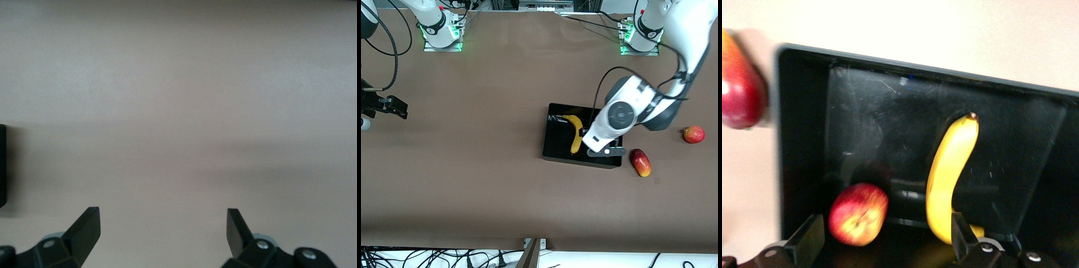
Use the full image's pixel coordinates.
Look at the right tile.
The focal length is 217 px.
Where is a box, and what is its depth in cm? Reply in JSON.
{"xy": [800, 140], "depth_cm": 23.3}
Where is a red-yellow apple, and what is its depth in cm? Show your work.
Location: (859, 213)
Opposite edges: (833, 203), (882, 224)
Apparent size = √((882 − 833)² + (224 − 203)²) = 53 px
Physical size ≈ 6.7 cm
Depth = focal length × physical size / apparent size = 217 × 6.7 / 53 = 27.4 cm
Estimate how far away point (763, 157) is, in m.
0.317
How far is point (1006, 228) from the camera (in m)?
0.331
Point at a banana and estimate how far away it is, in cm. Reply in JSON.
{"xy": [950, 174], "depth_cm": 27.3}
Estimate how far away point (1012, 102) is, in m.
0.274
